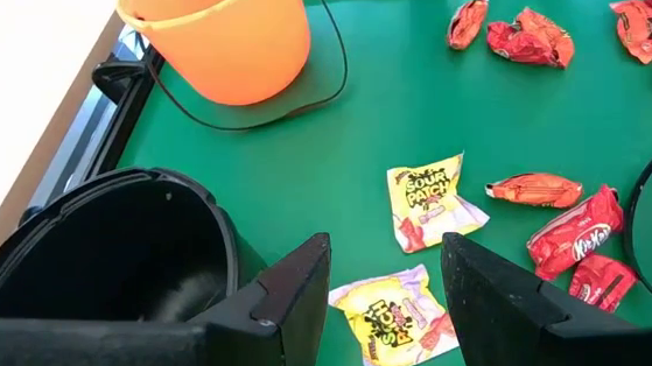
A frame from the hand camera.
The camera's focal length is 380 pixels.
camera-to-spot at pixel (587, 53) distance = 14.2 inches
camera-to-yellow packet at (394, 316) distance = 10.5 inches
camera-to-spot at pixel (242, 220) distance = 14.4 inches
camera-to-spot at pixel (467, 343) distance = 3.4 inches
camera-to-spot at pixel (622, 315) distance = 9.6 inches
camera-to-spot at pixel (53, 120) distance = 19.4 inches
